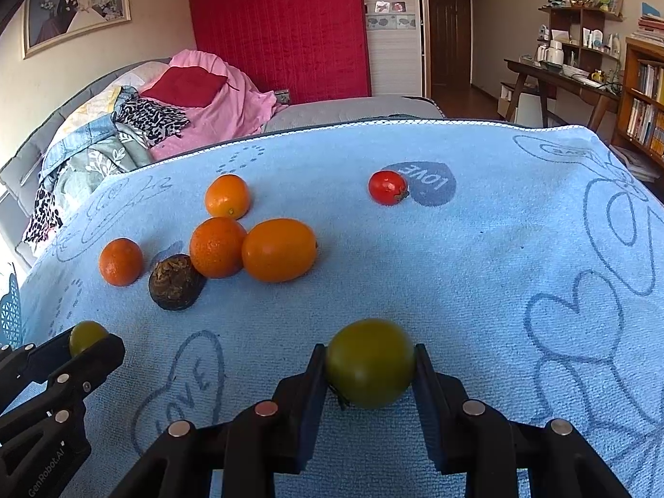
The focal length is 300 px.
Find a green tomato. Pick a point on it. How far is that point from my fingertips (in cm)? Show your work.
Where the fingertips would meet: pixel (369, 360), depth ≈ 12.9 cm
Green tomato: pixel (369, 358), depth ≈ 9.7 cm
Forward = object depth - fingertip depth = 9.7 - 12.9 = -3.2 cm
Right of the fingertips ≈ 0.0 cm
Down from the fingertips ≈ -1.0 cm
Straight-line distance = √(forward² + right² + down²) = √((-3.2)² + 0.0² + (-1.0)²) = 3.4 cm
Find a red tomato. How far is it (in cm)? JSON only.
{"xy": [388, 188], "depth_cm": 19.5}
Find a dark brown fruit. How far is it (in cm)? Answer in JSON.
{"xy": [177, 284], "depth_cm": 15.1}
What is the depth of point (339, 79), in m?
2.335
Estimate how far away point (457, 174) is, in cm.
23.3
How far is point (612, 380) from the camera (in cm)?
10.4
